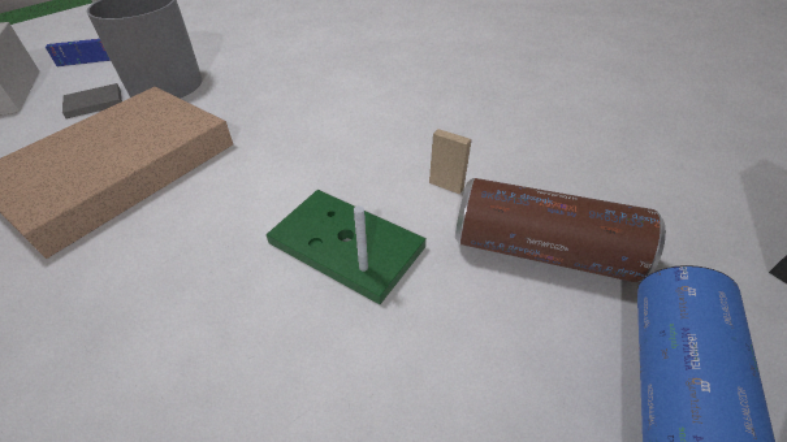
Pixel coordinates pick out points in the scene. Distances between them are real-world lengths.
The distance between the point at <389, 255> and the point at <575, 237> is 131 mm.
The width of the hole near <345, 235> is 13 mm.
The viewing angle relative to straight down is 45°.
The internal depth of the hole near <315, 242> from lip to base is 3 mm.
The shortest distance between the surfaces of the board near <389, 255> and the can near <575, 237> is 22 mm.
